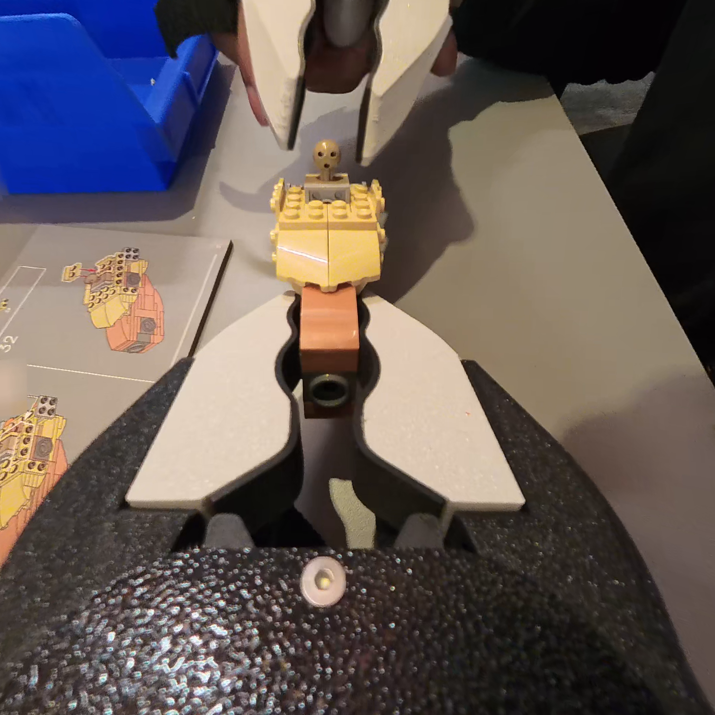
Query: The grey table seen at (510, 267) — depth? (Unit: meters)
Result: 0.213 m
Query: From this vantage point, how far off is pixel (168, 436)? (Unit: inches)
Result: 2.8 in
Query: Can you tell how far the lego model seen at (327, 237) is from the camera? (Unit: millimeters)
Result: 115 mm
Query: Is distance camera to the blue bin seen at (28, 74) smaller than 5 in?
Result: no
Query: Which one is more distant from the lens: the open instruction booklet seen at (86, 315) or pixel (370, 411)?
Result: the open instruction booklet seen at (86, 315)
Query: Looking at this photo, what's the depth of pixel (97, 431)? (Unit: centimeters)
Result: 16.2 cm
